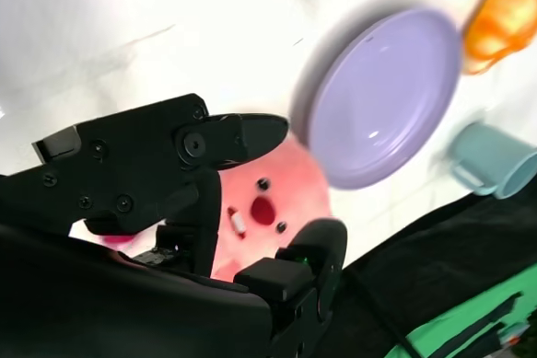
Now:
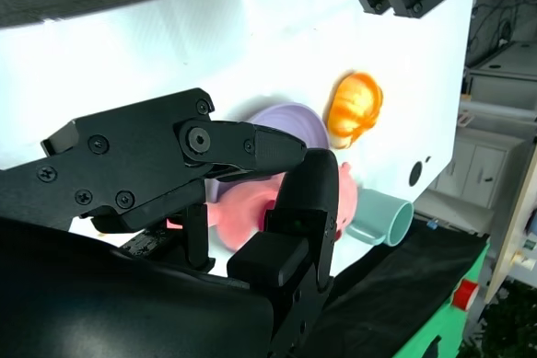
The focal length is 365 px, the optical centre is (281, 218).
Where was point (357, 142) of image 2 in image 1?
[496, 66]
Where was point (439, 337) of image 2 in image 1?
[521, 293]
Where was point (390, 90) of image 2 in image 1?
out of view
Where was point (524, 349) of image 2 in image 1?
out of view
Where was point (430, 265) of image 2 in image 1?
[535, 217]
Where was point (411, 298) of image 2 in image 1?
[501, 248]
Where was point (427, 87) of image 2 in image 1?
out of view
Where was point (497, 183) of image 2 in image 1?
out of view
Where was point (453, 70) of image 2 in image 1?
out of view
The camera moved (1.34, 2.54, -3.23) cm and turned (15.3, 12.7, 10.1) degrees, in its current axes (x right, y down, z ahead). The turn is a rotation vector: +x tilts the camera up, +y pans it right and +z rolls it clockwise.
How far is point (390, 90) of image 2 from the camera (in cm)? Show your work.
In image 1: out of view, so can't triangulate
Estimated depth ≈ 60.3 cm
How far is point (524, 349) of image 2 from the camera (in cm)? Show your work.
In image 1: out of view, so can't triangulate
Estimated depth ≈ 365.2 cm
